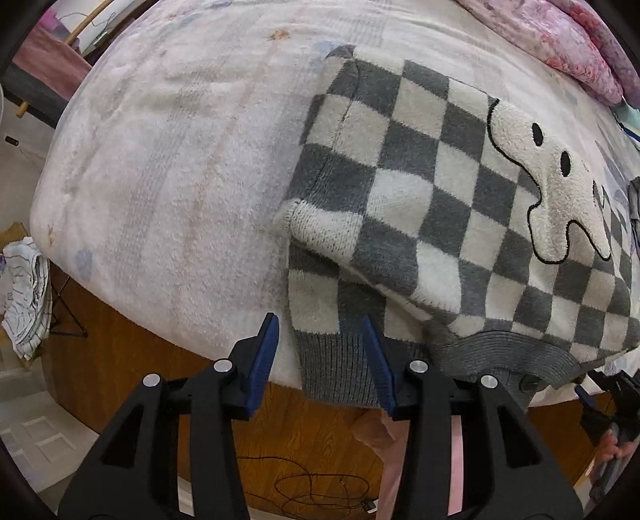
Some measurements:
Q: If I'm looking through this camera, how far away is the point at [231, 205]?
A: 23.8 centimeters
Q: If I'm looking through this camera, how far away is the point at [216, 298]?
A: 23.0 centimeters
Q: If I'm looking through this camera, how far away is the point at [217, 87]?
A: 25.8 centimeters
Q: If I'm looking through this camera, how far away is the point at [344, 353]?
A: 20.7 centimeters
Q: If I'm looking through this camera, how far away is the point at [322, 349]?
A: 20.9 centimeters
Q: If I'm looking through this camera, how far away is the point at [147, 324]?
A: 23.1 centimeters
